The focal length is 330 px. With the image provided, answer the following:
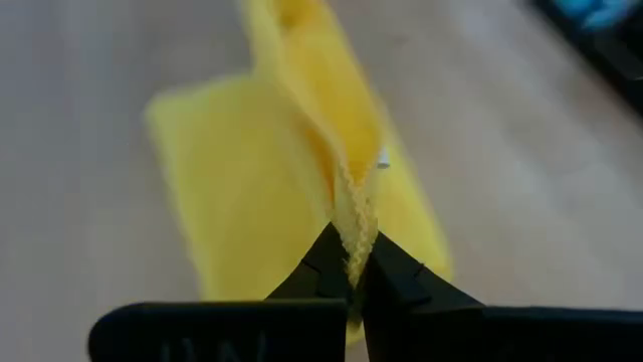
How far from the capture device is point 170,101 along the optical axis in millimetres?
189

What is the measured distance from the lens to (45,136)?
17.4 centimetres

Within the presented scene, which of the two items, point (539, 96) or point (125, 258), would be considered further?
point (539, 96)

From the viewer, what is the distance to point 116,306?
0.140 m

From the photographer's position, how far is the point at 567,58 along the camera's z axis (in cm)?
23.7

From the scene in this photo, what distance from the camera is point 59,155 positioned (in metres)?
0.169

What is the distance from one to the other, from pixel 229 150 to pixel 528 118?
188 mm

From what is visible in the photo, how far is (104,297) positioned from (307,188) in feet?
0.340

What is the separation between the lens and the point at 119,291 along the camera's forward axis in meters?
0.143

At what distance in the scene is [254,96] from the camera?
0.192 m

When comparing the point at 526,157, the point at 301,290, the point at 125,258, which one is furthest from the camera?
the point at 526,157

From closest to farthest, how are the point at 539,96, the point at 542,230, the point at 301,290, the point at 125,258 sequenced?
1. the point at 301,290
2. the point at 125,258
3. the point at 542,230
4. the point at 539,96

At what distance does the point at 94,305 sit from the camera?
5.52 inches

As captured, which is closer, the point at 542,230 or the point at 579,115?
the point at 542,230

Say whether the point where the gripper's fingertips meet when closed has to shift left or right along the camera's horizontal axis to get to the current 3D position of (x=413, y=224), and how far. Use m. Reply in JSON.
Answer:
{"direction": "right", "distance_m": 0.036}

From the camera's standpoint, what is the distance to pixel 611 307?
0.158 metres

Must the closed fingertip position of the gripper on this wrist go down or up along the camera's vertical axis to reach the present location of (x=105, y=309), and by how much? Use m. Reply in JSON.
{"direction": "down", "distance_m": 0.035}

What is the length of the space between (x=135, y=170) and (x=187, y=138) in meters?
0.031

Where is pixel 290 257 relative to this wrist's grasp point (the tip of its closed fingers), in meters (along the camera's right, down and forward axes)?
(-0.026, 0.016, 0.043)

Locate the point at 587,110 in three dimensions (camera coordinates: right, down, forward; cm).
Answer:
(17.6, -5.0, 21.6)

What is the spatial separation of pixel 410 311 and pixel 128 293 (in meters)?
0.137

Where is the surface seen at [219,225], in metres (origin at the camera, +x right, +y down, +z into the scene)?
(-0.051, 0.020, 0.158)

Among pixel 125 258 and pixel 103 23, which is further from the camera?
pixel 103 23

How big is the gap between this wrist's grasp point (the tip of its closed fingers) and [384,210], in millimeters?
64

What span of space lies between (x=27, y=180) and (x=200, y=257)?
0.099 meters

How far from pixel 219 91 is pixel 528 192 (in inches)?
7.42

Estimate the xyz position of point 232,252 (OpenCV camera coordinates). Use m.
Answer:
(-0.043, 0.032, 0.153)
